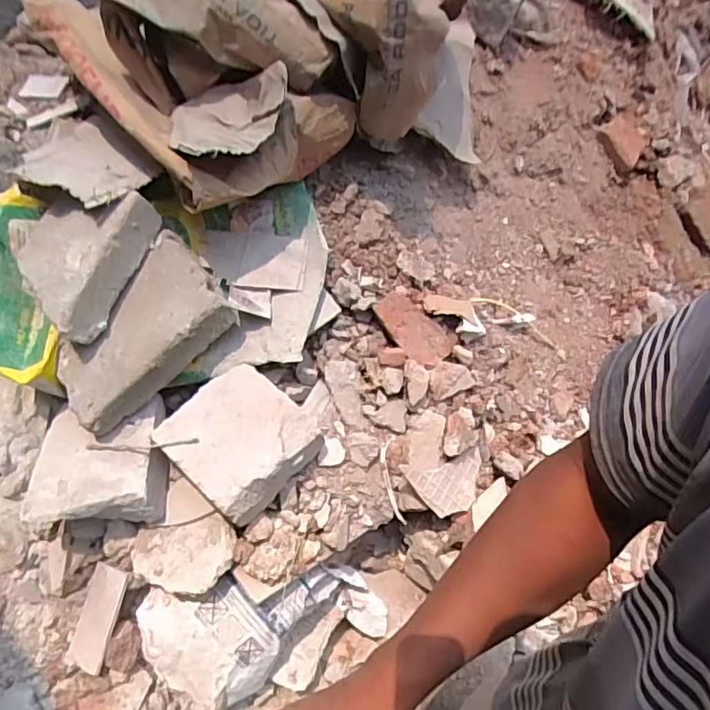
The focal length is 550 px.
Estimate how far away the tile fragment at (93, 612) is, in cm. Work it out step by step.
Endpoints: (113, 567), (81, 670)
Real span ~ 18.3 cm
Span in pixels = sqrt((113 - 81)**2 + (670 - 567)**2) = 108 px
Distance from the camera = focal length * real span / span in pixels = 550 * 18.3 / 108 = 93.2 cm
